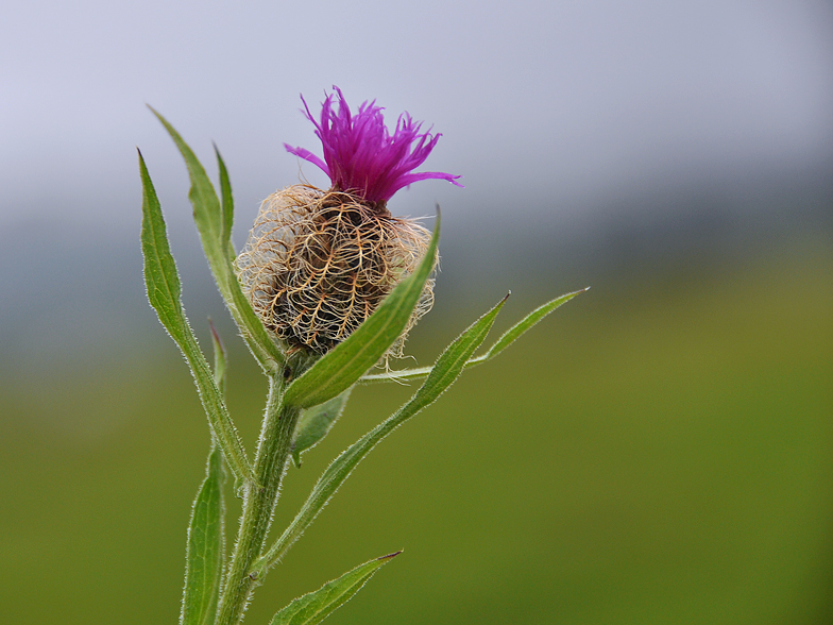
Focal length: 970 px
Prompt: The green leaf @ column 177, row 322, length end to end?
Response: 1.6 inches

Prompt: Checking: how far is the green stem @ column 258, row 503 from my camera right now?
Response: 4.7 inches

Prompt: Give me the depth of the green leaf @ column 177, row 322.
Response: 4.5 inches

